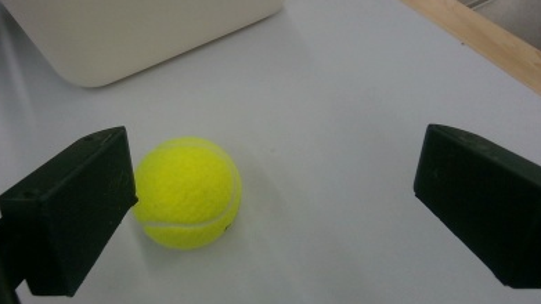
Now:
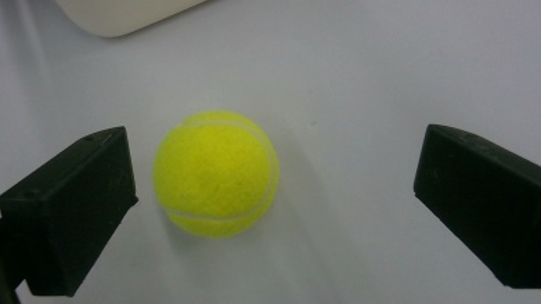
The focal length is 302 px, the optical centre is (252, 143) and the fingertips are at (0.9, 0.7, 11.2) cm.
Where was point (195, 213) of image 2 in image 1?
[168, 221]
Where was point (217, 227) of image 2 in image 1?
[187, 234]
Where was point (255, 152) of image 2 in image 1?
[218, 166]
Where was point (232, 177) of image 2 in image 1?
[199, 186]
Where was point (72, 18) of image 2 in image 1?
[58, 71]
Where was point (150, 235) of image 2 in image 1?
[126, 258]
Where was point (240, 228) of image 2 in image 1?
[207, 237]
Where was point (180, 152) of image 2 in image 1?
[154, 169]
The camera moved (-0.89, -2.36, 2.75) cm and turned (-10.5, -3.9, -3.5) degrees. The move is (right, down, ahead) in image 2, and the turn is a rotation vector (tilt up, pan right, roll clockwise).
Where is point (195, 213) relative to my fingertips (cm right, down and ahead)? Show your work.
Match in image 1: (168, 221)
Lens distortion: small
Corrected for the turn = (168, 221) rotated by (10.5, 3.9, 3.5) degrees = (189, 159)
Parallax in y = 159 - 213 = -54 px
Pixels from centre = 159 - 143 = 16 px
Depth = (focal length * move down - pixels from centre * move ahead) / parallax = (302 * (-2.36) - 16 * 2.75) / (-54) = (-712.72 - 44) / (-54) = -756.72 / (-54) = 14.0 cm
Right of the camera = (x - centre x) * depth / focal length = (195 - 252) * 14.0 / 302 = -2.6 cm
Down from the camera = (y - centre y) * depth / focal length = (213 - 143) * 14.0 / 302 = 3.2 cm
Offset = (right, down, depth) - fingertips = (-2.6, 3.2, 14.0) - (0.9, 0.7, 11.2) = (-3.5, 2.5, 2.8) cm
Between the fingers? no
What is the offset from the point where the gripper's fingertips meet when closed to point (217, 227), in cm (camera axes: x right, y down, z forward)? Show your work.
Match in image 1: (187, 234)
Lens distortion: small
Corrected for the turn = (187, 234) rotated by (10.5, 3.9, 3.5) degrees = (207, 172)
Parallax in y = 172 - 227 = -55 px
Pixels from centre = 172 - 143 = 29 px
Depth = (focal length * move down - pixels from centre * move ahead) / parallax = (302 * (-2.36) - 29 * 2.75) / (-55) = (-712.72 - 79.75) / (-55) = -792.47 / (-55) = 14.4 cm
Right of the camera = (x - centre x) * depth / focal length = (217 - 252) * 14.4 / 302 = -1.7 cm
Down from the camera = (y - centre y) * depth / focal length = (227 - 143) * 14.4 / 302 = 4.0 cm
Offset = (right, down, depth) - fingertips = (-1.7, 4.0, 14.4) - (0.9, 0.7, 11.2) = (-2.6, 3.3, 3.2) cm
Between the fingers? no
